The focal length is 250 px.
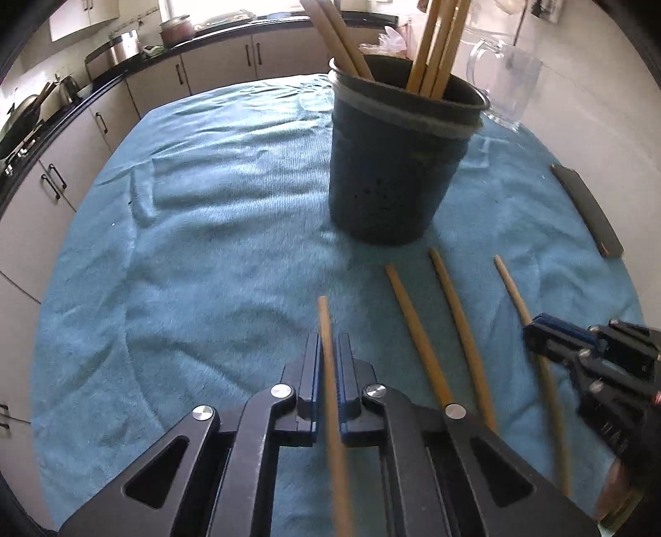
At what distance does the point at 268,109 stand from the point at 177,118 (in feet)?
0.491

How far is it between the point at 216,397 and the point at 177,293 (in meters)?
0.070

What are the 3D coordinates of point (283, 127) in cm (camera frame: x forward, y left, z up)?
(23.5, 4.9, 15.8)

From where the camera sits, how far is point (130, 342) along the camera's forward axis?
0.398 feet

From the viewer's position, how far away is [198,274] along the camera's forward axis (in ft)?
0.482

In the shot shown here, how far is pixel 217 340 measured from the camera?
0.417 ft

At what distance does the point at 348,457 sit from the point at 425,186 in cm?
14.0

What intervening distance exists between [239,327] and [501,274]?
0.584 feet

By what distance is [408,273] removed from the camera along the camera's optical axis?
0.152 m

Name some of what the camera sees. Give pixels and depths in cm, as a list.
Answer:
- dark holder (396,165): 10.5 cm

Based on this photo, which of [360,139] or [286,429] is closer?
[286,429]

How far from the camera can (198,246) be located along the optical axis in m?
0.158

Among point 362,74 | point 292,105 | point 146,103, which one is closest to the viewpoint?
point 362,74

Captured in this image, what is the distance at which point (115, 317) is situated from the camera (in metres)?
0.128

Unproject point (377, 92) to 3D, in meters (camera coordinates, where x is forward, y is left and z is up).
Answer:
(0.078, -0.019, 0.070)

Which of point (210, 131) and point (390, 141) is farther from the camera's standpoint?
point (210, 131)

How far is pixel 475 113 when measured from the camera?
79mm

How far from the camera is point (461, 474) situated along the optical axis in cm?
4.3
